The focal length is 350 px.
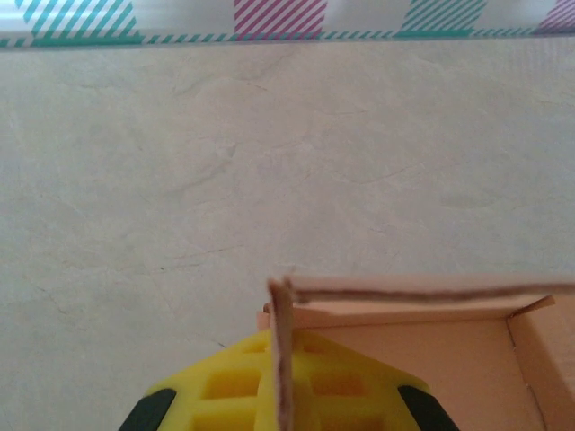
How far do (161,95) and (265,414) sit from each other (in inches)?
10.68

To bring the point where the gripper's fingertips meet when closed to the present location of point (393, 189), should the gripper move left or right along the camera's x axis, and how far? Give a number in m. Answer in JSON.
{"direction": "right", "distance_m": 0.080}

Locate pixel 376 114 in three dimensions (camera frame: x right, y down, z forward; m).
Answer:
(0.079, -0.085, 0.293)

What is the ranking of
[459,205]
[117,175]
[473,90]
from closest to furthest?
[117,175] → [459,205] → [473,90]

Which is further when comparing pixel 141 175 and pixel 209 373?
pixel 141 175

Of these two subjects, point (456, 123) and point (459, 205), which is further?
point (456, 123)

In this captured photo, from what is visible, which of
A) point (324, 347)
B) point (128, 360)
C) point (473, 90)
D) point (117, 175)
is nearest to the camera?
point (324, 347)

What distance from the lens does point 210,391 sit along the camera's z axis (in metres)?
0.068

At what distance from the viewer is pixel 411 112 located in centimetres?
29.9

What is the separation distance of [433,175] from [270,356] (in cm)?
23.4

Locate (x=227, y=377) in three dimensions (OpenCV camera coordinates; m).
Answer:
(-0.011, 0.032, 0.070)

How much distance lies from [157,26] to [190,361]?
28.7 cm

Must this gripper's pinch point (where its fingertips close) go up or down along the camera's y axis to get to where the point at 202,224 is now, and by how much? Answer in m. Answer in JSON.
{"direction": "up", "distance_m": 0.030}

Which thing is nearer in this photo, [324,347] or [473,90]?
[324,347]

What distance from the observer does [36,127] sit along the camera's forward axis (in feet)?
0.817

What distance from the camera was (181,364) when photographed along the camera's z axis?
0.186m

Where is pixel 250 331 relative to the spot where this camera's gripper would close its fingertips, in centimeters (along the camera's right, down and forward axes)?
(-1.9, 2.9, 10.5)

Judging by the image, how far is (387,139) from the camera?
0.281 m

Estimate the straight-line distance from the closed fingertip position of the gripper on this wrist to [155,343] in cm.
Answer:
12.4

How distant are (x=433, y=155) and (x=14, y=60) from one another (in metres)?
0.341

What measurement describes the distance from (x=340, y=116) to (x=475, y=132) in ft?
0.383

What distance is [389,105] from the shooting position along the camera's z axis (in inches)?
11.80

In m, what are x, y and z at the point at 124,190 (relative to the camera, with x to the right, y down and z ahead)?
(-0.104, -0.017, 0.232)

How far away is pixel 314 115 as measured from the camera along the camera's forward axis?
28.4cm

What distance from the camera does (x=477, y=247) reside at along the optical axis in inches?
9.50

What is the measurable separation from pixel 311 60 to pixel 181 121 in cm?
13.4

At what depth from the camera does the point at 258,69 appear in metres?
0.303
